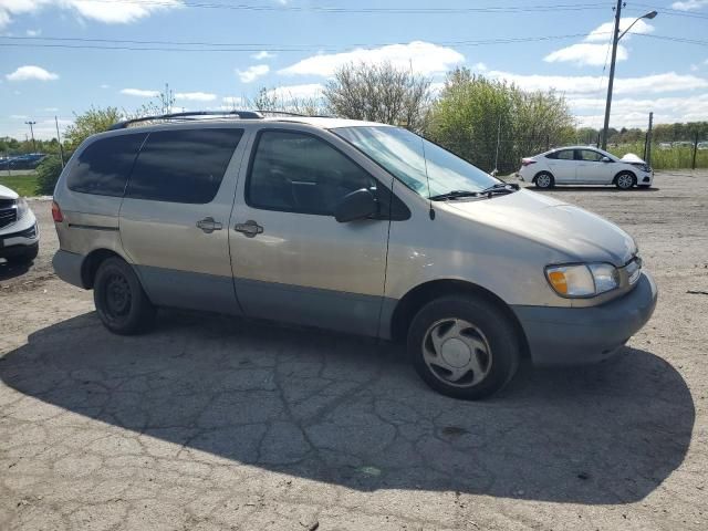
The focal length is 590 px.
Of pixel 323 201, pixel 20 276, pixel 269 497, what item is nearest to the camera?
pixel 269 497

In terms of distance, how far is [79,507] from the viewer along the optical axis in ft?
8.96

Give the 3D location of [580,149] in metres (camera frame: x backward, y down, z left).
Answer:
(-18.77, -3.70, -7.23)

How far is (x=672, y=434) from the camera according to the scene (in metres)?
3.28

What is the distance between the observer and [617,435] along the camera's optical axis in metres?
3.27

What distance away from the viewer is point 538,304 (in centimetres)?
338

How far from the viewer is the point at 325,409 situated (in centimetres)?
365

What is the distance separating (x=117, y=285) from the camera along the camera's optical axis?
511 centimetres

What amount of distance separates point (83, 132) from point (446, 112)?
1746cm

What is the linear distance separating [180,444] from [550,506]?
197 cm

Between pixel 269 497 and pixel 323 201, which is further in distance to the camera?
pixel 323 201

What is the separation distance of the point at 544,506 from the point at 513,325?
1154 millimetres

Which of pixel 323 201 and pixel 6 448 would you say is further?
pixel 323 201

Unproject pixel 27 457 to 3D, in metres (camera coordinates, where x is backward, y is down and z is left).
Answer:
(-3.19, 1.04, 1.78)

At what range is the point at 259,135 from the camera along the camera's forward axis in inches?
171

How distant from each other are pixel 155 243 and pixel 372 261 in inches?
76.4

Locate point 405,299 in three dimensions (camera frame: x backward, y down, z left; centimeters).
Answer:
(-376, 22, -33)

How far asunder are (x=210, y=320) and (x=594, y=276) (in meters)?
3.55

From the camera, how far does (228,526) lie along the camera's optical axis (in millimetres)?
2564

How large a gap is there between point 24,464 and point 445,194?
2.92 meters

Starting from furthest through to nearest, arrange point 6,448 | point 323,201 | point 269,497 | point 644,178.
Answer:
point 644,178
point 323,201
point 6,448
point 269,497

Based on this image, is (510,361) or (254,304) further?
(254,304)

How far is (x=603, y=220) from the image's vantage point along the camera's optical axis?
13.4 ft
